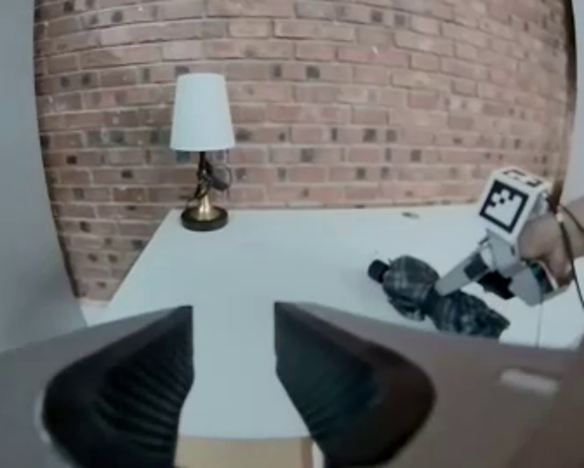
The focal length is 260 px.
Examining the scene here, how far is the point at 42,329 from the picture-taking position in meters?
0.545

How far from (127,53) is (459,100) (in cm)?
104.3

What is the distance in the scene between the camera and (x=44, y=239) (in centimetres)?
54.7

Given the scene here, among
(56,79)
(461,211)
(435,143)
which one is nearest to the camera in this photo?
(56,79)

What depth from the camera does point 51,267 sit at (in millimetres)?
589

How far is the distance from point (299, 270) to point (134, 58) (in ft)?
2.226

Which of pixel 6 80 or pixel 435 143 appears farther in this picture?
pixel 435 143

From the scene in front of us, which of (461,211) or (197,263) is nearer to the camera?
(197,263)

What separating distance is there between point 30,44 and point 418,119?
1158 millimetres

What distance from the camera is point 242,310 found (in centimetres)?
42.2

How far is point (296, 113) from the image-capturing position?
67.7 cm

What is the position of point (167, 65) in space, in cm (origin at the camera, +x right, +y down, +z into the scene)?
(-31.1, -43.9, 53.5)

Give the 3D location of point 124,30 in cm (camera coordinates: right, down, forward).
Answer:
(-42.3, -53.2, 45.7)

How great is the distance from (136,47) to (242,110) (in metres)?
0.345

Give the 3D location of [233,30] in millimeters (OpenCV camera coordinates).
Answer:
(-127, -522, 535)

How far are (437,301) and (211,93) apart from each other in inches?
22.47

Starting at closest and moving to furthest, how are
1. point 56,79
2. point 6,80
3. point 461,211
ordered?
point 6,80, point 56,79, point 461,211

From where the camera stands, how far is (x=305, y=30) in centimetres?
57.6

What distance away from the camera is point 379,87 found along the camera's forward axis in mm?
694

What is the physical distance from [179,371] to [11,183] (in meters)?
0.706

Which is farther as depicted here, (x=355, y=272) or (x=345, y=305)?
(x=355, y=272)

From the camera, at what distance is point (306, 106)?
26.54 inches

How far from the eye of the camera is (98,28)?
433 millimetres
